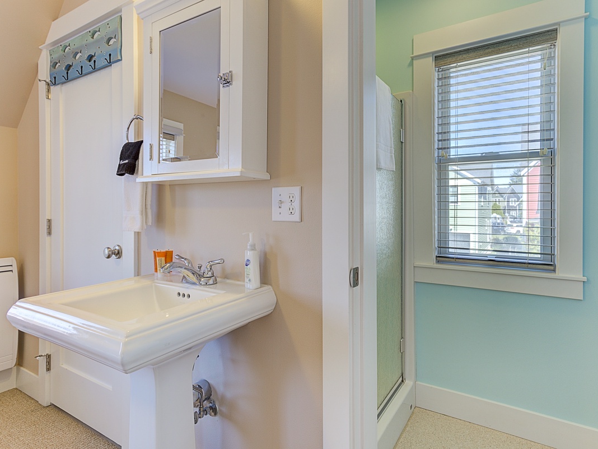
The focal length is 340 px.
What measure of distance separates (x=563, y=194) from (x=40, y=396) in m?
3.06

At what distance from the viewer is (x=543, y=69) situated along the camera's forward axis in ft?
5.42

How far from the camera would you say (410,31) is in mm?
1961

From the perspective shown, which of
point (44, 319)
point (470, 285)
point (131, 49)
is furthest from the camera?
point (470, 285)

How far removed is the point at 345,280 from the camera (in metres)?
1.03

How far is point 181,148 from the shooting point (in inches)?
49.7

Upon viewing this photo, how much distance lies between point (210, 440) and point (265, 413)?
0.34 metres

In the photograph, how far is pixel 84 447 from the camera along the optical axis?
1680 millimetres

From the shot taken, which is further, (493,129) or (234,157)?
(493,129)

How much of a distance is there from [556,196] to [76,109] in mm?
2505

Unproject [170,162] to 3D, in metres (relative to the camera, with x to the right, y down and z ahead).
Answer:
(-0.48, -0.23, 1.28)

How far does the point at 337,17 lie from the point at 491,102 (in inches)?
46.4

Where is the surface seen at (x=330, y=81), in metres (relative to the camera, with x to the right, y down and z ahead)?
(0.10, -0.44, 1.05)

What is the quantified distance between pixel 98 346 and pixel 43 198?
1639 millimetres

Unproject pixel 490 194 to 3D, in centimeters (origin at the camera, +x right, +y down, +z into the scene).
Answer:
(103, -16, 180)

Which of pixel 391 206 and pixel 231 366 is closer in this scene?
pixel 231 366

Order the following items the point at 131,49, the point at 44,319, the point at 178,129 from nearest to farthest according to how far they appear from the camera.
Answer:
the point at 44,319 < the point at 178,129 < the point at 131,49

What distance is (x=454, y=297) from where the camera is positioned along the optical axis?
1.88m

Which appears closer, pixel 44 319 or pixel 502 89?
pixel 44 319

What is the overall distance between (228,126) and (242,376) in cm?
90

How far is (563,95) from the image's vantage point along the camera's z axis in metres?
1.57

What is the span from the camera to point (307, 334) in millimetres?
1121

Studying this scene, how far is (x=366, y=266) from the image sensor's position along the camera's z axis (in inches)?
43.5
